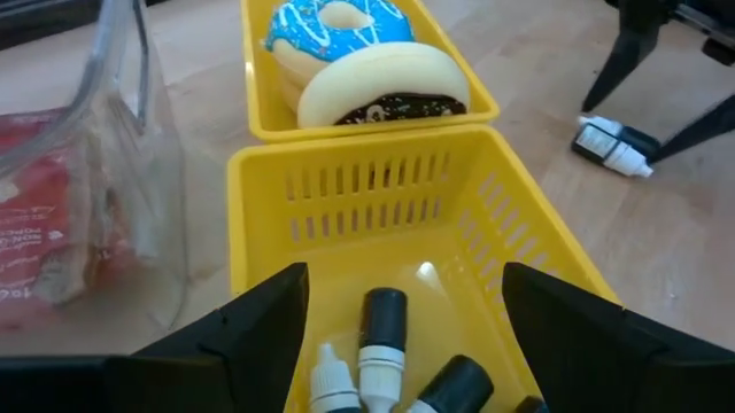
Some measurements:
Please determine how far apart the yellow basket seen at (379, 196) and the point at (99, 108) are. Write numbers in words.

four inches

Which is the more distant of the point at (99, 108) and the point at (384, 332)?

the point at (384, 332)

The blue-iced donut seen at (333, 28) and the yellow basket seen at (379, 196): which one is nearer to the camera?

the yellow basket

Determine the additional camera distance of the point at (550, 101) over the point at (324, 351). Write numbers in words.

five inches

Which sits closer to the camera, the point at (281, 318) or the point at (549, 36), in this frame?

the point at (281, 318)

